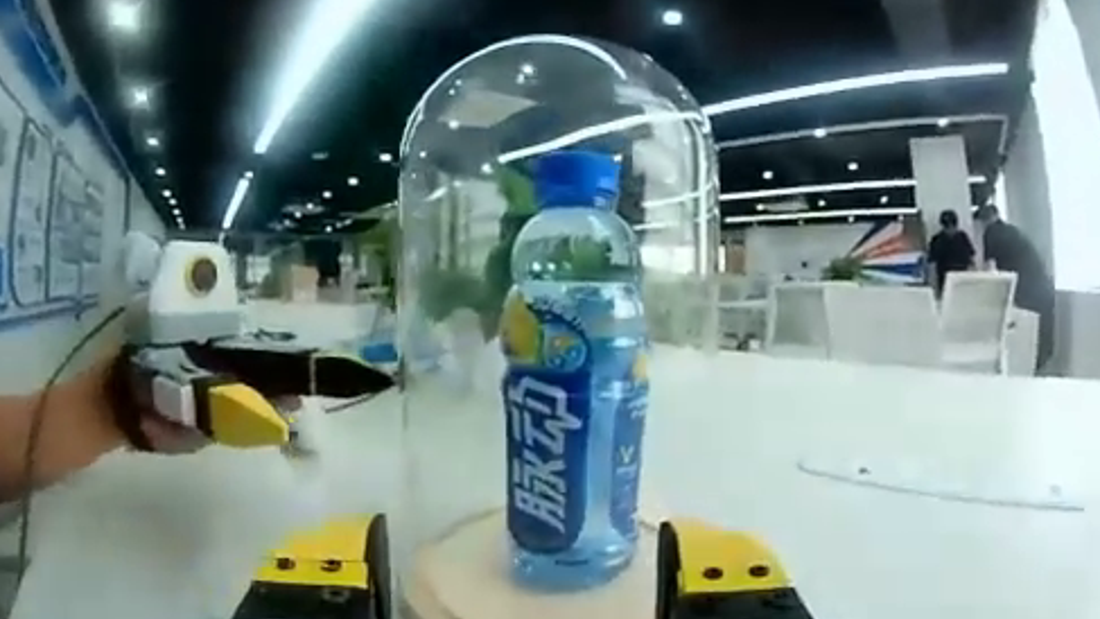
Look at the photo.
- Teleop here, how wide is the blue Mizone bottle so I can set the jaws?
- 6.2 centimeters
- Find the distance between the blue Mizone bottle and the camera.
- 19.4 centimeters
